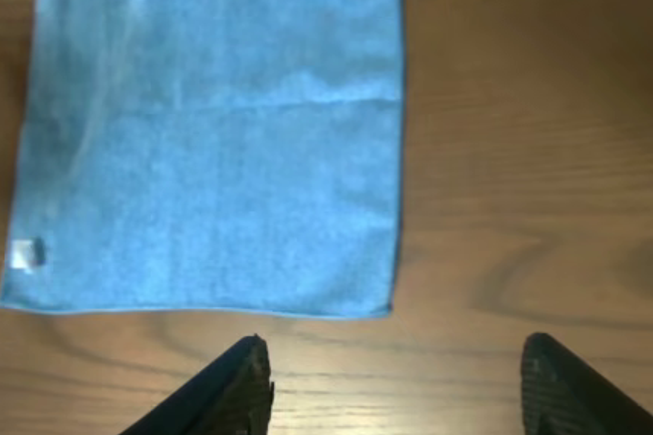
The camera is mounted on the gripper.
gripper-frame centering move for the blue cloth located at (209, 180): left by 13.2 centimetres; down by 7.0 centimetres
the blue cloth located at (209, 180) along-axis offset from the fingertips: 25.5 centimetres
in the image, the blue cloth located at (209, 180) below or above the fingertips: above
